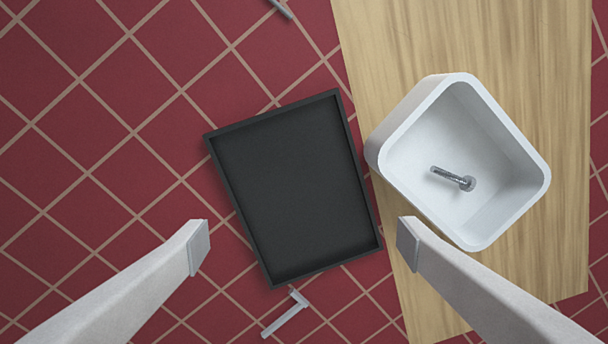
Looking down the gripper's axis, how far ahead of the tips is the tray seen at <297, 188>? A rough figure will do.
about 9 centimetres
fingers -> the tray seen at <461, 150>: lateral, vertical, depth? A rough figure will do.
14 centimetres to the right; 2 centimetres up; 11 centimetres forward
Is the bolt sitting left or right of the fingertips?
right
what sideways move puts the gripper in line with pixel <439, 311>? A rough figure will do.
14 centimetres to the right
How far the fingers are from the hex key? A rough figure will do.
about 16 centimetres
What move do the gripper fingers need, in their own frame, to reach pixel <486, 264>? A rough figure will do.
19 centimetres to the right; 10 centimetres down; 12 centimetres forward
